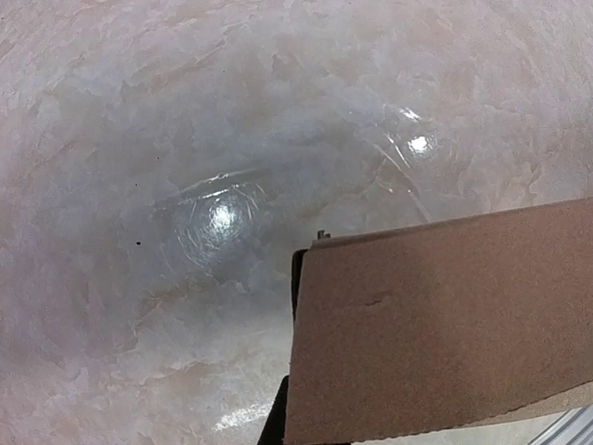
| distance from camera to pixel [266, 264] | 19.4 centimetres |
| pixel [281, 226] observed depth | 19.7 centimetres |
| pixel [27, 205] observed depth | 18.9 centimetres |
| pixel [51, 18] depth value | 20.5 centimetres |
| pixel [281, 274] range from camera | 19.4 centimetres |
